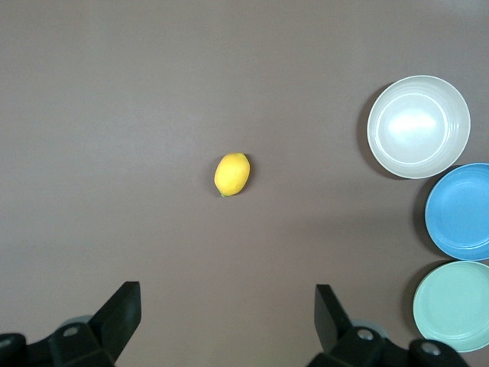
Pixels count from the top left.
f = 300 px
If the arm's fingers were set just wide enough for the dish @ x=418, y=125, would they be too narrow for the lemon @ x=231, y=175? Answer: No.
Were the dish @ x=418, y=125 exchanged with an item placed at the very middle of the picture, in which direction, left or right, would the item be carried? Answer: Right.
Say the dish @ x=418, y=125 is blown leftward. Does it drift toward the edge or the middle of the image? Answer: The middle.
